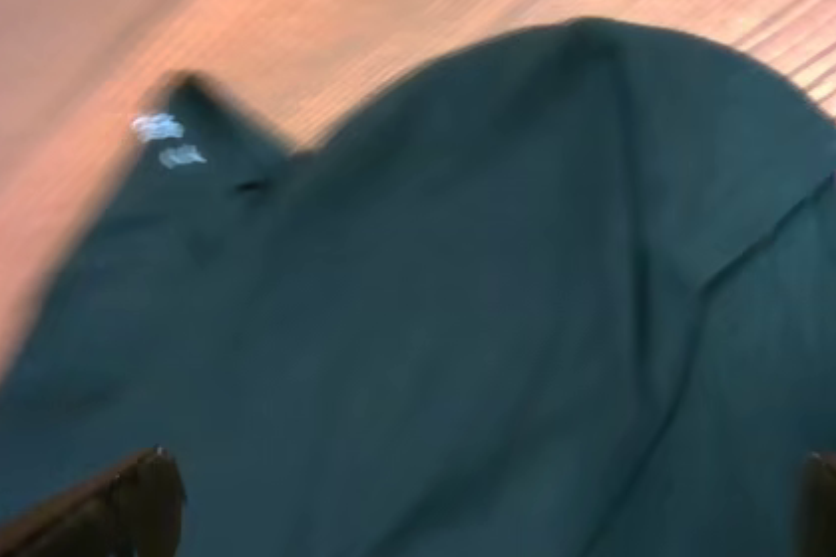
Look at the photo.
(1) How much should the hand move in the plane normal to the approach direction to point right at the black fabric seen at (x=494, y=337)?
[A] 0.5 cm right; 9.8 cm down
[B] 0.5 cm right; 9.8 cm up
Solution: [A] 0.5 cm right; 9.8 cm down
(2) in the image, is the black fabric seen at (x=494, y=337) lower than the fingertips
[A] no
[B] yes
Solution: [A] no
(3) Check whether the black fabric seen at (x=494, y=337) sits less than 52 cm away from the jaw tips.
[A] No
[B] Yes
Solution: [B] Yes
